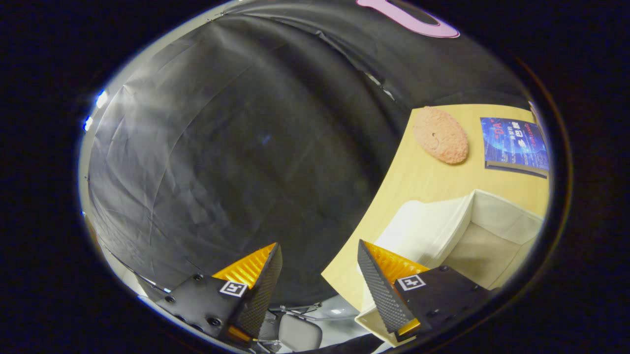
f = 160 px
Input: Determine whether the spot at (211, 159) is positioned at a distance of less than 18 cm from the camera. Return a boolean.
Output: false
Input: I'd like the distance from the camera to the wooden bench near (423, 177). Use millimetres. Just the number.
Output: 395
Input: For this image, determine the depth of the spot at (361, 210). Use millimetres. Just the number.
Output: 668
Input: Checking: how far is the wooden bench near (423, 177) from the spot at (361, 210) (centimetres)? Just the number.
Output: 33.4
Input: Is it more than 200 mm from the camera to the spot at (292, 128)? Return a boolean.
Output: true
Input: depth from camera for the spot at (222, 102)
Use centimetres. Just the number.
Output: 35.7
